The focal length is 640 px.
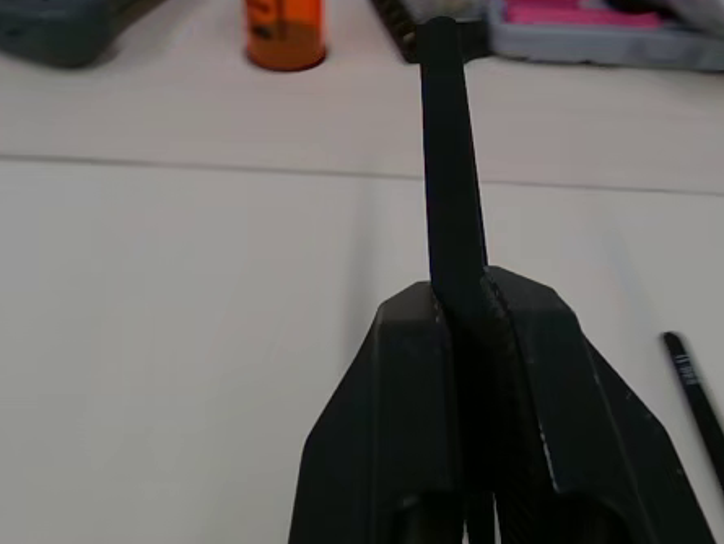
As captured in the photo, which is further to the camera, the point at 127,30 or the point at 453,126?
the point at 127,30

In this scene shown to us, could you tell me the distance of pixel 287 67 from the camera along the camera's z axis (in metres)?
0.35

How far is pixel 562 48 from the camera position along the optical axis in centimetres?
34.7

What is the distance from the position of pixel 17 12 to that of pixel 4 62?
49mm

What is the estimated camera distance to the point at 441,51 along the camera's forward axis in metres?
0.12

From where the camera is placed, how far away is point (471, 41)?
351 millimetres

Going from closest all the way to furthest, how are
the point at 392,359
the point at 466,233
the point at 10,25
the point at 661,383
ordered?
the point at 392,359 → the point at 466,233 → the point at 661,383 → the point at 10,25

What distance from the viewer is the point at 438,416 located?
63 millimetres

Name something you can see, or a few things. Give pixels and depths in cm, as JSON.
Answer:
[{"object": "tweezers", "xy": [449, 152], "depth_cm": 10.5}]

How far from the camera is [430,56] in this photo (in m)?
0.12

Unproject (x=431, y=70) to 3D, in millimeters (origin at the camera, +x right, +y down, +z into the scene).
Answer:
(13, -37, 116)

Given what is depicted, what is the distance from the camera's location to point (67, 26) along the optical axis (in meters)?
0.32

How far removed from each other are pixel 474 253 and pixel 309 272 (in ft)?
0.47

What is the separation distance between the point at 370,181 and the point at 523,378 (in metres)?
0.21

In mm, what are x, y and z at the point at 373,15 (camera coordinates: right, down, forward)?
(7, -167, 409)

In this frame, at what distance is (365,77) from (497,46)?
3.14 inches

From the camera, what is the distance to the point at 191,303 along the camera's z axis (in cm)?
22.2

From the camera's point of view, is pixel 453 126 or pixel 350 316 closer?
pixel 453 126
